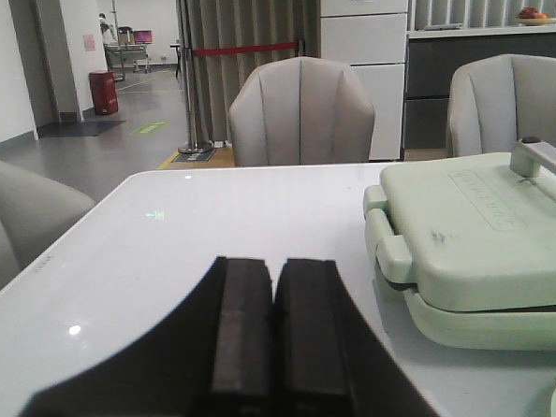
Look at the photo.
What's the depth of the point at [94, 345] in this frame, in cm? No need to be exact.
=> Approx. 43 cm.
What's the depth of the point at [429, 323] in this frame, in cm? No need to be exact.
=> Approx. 36 cm.
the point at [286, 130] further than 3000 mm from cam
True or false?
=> False.
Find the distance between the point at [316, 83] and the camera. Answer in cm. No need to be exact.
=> Approx. 157 cm.
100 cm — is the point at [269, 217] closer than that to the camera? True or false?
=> True.
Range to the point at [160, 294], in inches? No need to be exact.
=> Approx. 20 in.
